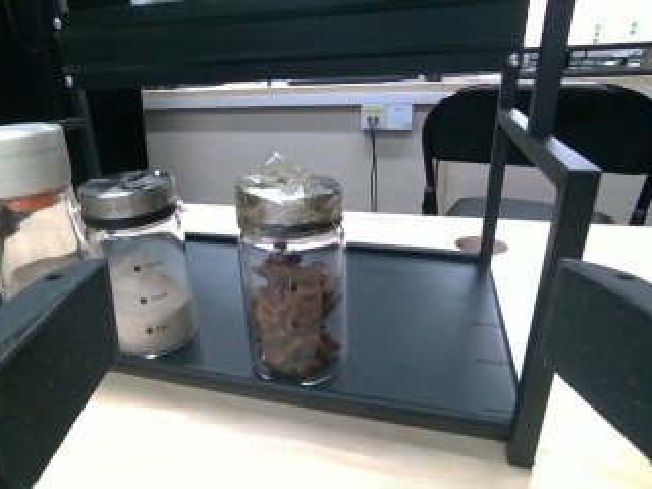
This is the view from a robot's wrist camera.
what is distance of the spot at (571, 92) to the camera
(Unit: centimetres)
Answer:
Roughly 100.7 cm
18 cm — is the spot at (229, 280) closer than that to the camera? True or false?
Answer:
False
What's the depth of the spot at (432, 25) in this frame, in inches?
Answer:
Roughly 14.8 in
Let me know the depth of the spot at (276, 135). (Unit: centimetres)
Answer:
Roughly 193.2 cm
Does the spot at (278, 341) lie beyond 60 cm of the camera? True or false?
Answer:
False
